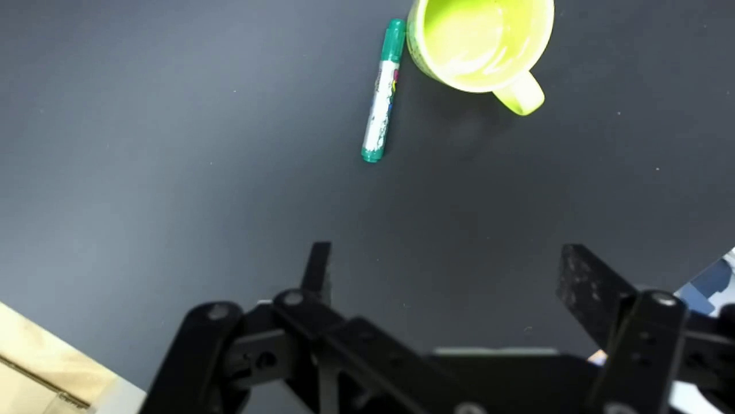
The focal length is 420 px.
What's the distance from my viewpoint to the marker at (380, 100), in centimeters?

Around 35.7 cm

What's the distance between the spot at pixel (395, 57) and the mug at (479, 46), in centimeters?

Around 7.1 cm

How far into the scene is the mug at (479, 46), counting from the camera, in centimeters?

Around 35.2 cm

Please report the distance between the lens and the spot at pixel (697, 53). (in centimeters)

Around 36.9 cm

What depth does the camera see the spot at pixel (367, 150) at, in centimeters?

Around 37.0 cm

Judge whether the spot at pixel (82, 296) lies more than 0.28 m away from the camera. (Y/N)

Y

